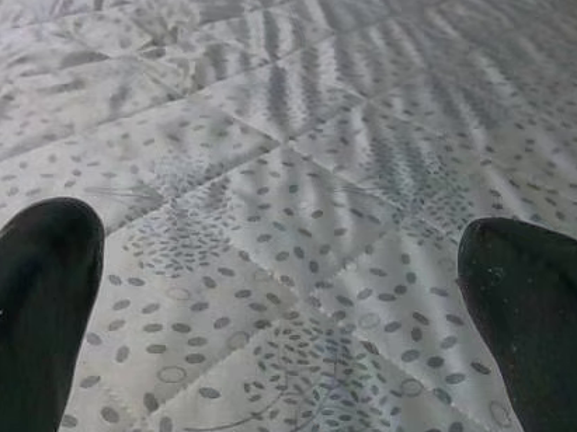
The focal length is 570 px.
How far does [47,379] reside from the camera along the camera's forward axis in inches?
3.01

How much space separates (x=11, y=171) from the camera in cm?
33.7

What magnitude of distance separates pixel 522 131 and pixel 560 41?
236 mm

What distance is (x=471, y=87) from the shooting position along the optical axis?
499 mm

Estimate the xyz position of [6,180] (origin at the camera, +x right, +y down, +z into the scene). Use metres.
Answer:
(-0.169, -0.021, 0.331)

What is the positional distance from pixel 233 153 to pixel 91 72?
15.7 centimetres

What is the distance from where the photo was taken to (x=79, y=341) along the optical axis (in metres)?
0.09

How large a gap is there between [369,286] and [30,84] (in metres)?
0.30

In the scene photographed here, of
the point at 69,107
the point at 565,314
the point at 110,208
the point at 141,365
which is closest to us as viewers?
the point at 565,314

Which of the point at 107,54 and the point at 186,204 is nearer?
the point at 186,204

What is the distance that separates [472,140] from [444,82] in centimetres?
9.8

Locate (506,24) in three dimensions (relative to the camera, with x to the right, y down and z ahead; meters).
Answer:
(0.238, -0.211, 0.640)

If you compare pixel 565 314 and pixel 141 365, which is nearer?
pixel 565 314

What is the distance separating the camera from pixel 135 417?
0.23 m

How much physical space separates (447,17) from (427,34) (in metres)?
0.07

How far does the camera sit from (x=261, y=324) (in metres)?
0.27

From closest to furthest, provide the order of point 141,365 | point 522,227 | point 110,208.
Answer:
point 522,227, point 141,365, point 110,208

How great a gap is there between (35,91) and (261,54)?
19.7cm

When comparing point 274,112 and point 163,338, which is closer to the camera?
point 163,338

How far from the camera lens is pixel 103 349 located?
0.25m

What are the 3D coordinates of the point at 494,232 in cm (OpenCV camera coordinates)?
(3.4, 0.3, 9.7)

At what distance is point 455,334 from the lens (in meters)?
0.28

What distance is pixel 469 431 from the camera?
243mm
